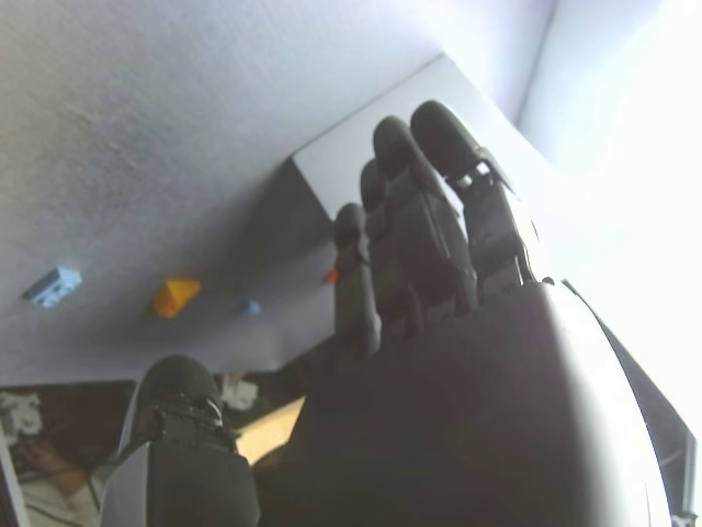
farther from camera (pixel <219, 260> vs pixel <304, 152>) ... pixel <219, 260>
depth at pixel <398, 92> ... 27.3cm
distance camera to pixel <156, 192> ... 24.2cm
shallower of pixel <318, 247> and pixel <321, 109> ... pixel <321, 109>
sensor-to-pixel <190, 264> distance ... 33.1cm
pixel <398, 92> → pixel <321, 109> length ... 6.2cm
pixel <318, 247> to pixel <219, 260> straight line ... 12.3cm
